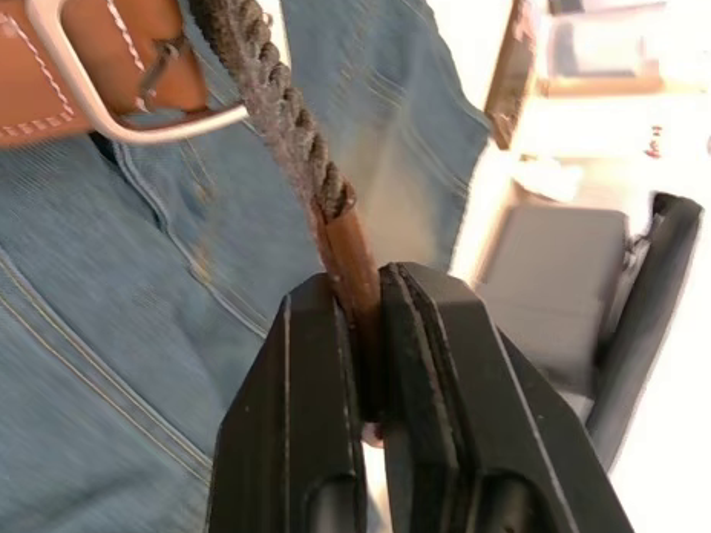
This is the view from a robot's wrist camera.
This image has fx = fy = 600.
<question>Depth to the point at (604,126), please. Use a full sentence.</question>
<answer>The z-distance from the camera to the point at (604,126) is 0.603m.</answer>
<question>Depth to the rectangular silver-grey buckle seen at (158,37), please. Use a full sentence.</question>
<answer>The z-distance from the camera to the rectangular silver-grey buckle seen at (158,37) is 0.113m.</answer>
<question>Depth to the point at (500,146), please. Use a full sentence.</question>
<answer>The z-distance from the camera to the point at (500,146) is 0.584m.</answer>
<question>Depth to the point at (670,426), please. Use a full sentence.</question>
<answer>The z-distance from the camera to the point at (670,426) is 0.576m.</answer>
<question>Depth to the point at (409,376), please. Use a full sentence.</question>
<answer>The z-distance from the camera to the point at (409,376) is 0.068m.</answer>
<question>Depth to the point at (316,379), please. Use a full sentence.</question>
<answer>The z-distance from the camera to the point at (316,379) is 0.067m.</answer>
